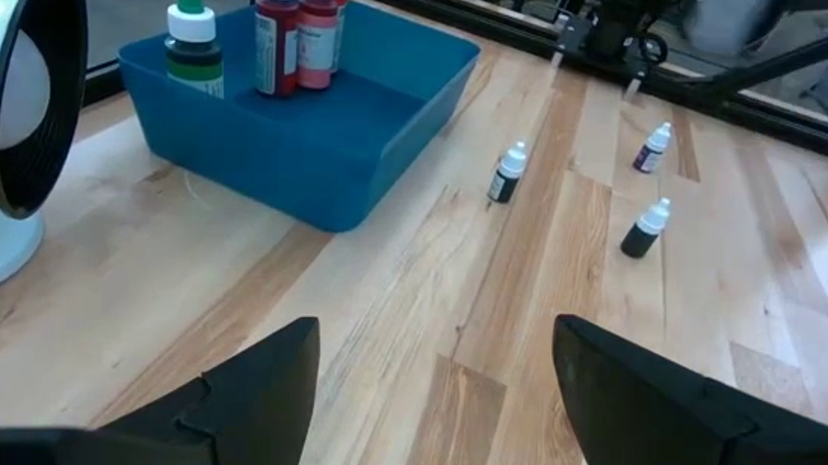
Right now, the red bottle located at (277,6) is 36.5cm from the gripper tips.
With respect to the gripper tips, the lateral displacement of the blue tray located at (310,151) is 6.1cm left.
Along the gripper's pointing direction, the blue tray lies ahead of the fingertips by 19.1cm.
The fingertips would draw even with the tiny white-capped bottle located at (511,166) after a forward move of 27.7cm.
Centering the tool tip on the tiny white-capped bottle located at (511,166) calls for a sideways translation of 7.6cm right.
